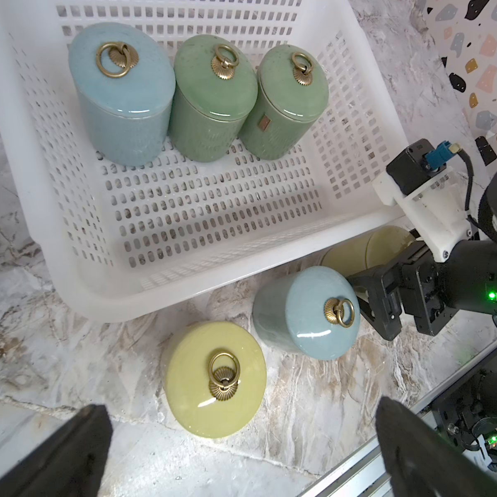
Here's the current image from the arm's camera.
The white basket is at a depth of 29 centimeters.
The physical width of the blue tea canister near <122, 71> comes out to 8 centimeters.
The actual distance between the white basket near <147, 235> and the blue tea canister near <122, 71> is close to 14 centimeters.
